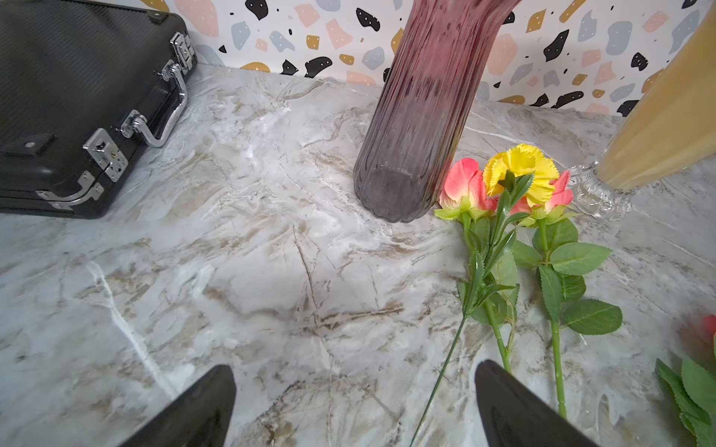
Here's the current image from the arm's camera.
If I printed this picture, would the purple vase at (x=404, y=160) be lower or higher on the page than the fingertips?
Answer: higher
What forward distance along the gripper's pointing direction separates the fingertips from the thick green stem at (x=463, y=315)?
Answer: 0.117 meters
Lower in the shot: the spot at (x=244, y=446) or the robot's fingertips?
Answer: the spot at (x=244, y=446)
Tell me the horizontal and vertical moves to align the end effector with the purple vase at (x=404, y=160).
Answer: 0.046 meters to the right, 0.039 meters up
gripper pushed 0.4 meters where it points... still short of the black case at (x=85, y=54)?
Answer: no
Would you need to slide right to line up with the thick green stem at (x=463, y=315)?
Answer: yes
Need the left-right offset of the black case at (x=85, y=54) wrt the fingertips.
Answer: 0.297 meters to the left
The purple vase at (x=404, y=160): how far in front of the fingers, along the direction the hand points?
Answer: 0.171 meters
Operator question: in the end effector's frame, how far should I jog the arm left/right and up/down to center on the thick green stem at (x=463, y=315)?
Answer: 0.104 meters to the right, 0.086 meters down
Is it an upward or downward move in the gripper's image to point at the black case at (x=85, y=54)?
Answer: up
